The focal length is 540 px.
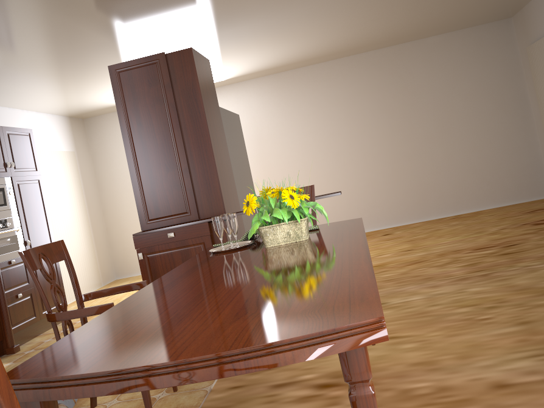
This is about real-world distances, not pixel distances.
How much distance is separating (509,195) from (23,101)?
6.24 metres

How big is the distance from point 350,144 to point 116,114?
3486 mm

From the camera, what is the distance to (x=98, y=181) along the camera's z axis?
807 cm

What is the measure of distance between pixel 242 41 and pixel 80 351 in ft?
15.5

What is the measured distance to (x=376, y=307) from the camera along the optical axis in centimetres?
98

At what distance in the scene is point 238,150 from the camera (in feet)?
17.7

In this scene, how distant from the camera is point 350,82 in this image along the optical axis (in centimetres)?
743

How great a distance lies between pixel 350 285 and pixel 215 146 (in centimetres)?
341

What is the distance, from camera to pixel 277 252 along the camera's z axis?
1.92 metres

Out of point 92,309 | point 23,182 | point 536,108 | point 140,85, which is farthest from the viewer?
point 536,108

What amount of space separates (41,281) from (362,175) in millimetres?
4296

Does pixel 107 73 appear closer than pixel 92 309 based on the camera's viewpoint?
No

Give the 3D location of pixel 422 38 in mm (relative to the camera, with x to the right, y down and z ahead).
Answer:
(2064, -2261, 7234)

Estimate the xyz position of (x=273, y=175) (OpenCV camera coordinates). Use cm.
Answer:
(2, -41, 768)

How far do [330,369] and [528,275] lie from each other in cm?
177

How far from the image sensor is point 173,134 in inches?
172

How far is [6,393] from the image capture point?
46 cm

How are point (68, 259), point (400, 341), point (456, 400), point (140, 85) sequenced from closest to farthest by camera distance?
point (456, 400), point (68, 259), point (400, 341), point (140, 85)

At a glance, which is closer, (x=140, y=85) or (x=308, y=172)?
(x=140, y=85)

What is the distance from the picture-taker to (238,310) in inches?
46.3

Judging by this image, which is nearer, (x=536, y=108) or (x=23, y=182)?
(x=23, y=182)

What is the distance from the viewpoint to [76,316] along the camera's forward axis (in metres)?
2.04

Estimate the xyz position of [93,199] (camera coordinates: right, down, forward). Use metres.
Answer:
(-2.61, -0.07, 7.88)
